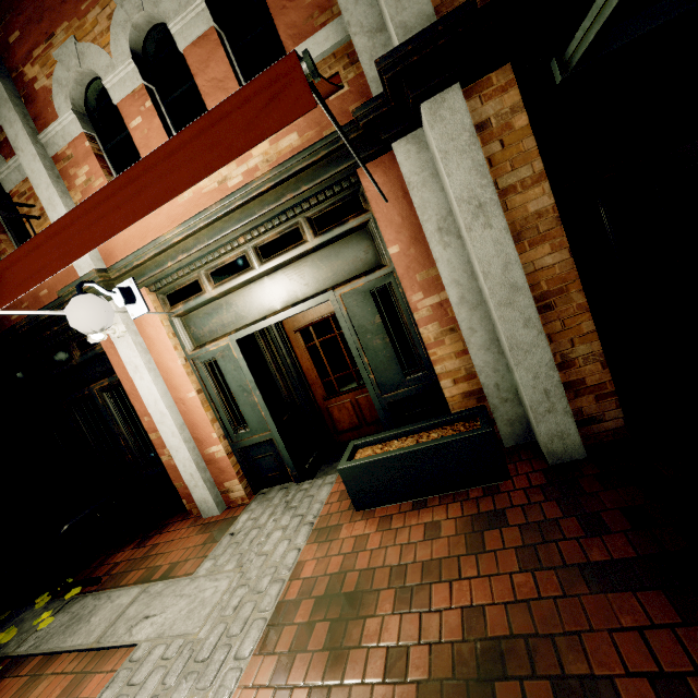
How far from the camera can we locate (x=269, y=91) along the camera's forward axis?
5.12 feet

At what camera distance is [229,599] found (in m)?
2.98

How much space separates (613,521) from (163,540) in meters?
5.01

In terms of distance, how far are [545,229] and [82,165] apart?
5.06m

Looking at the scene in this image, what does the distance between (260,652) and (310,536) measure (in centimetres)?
108

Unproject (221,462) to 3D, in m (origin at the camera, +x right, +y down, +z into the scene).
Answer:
(-1.70, 1.53, 4.68)

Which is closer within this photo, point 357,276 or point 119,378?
point 357,276

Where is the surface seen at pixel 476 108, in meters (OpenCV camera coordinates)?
(0.97, -1.83, 2.66)

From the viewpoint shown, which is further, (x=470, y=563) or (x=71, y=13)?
(x=71, y=13)

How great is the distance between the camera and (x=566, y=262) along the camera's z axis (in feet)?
9.03

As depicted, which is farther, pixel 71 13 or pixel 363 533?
pixel 71 13

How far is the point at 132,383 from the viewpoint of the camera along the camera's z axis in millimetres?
4730

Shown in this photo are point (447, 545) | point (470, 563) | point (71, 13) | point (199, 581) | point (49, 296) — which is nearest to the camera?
point (470, 563)

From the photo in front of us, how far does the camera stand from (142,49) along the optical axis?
3793mm

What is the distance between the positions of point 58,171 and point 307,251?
3.27m

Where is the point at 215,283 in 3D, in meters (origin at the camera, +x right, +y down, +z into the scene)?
(-1.63, -0.81, 4.27)

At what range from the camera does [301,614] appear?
8.34 feet

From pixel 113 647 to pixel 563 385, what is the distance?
447 cm

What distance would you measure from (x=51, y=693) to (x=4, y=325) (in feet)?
15.2

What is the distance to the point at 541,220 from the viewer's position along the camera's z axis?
2727 mm

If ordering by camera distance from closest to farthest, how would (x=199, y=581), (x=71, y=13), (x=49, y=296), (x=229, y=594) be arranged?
(x=229, y=594)
(x=199, y=581)
(x=71, y=13)
(x=49, y=296)

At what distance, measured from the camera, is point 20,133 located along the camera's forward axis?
4.05 meters

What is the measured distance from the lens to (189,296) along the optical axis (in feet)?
14.4
